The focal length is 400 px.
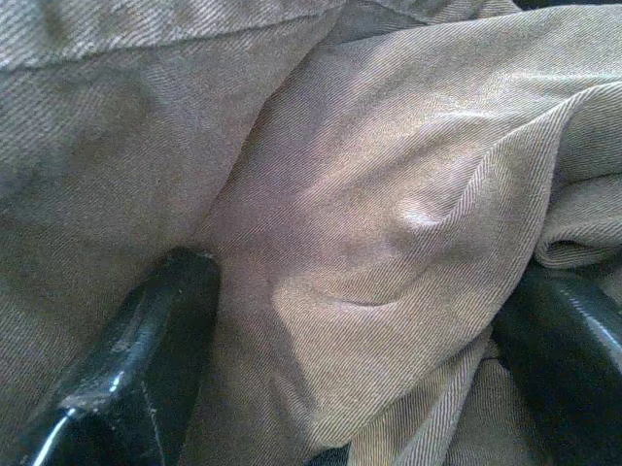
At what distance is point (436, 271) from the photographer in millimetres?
79

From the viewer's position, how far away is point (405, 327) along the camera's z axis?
7.7cm

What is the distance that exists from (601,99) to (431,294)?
0.152ft

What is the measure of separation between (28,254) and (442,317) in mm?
76

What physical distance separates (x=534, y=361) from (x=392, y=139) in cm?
5.4

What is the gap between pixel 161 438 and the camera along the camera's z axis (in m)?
0.063

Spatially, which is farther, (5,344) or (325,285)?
(325,285)

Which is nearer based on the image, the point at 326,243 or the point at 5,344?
the point at 5,344

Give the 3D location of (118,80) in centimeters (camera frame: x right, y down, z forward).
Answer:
(-3.1, -2.4, 6.1)

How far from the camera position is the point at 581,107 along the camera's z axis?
0.070 meters

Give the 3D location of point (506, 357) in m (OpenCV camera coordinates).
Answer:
(0.041, 0.027, 0.084)

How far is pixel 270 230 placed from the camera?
0.311 ft

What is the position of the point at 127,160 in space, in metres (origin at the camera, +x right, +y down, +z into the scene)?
(-0.033, -0.012, 0.068)

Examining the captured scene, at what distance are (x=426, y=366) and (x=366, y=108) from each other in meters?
0.060

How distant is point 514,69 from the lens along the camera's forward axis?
95mm

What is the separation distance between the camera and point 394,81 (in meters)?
0.096

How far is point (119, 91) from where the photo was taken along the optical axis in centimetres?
6.2

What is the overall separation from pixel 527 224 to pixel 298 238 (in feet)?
0.155

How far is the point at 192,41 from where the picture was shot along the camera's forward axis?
0.064m
